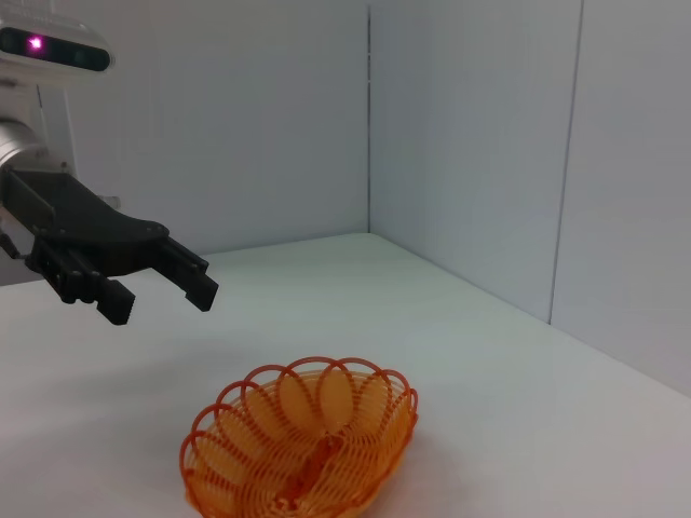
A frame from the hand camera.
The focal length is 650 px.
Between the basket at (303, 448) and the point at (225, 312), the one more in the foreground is the basket at (303, 448).
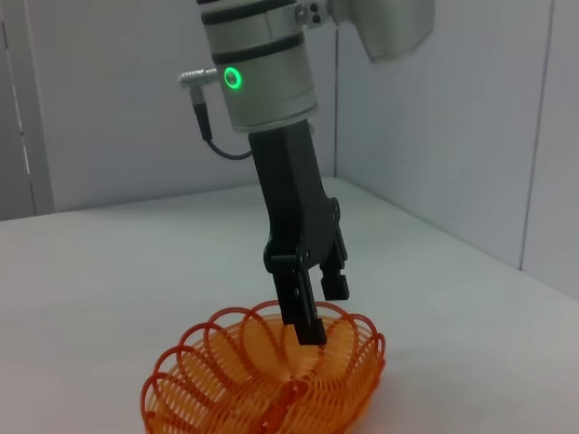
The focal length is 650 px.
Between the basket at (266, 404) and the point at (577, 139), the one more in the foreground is the basket at (266, 404).
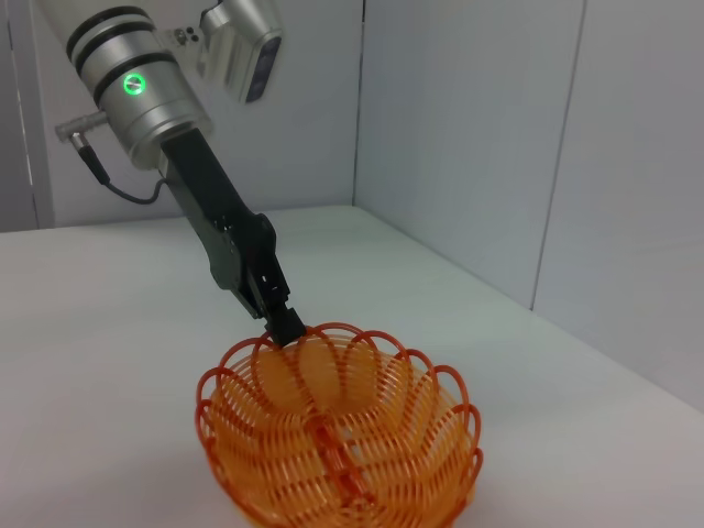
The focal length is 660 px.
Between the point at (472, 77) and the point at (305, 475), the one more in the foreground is the point at (305, 475).
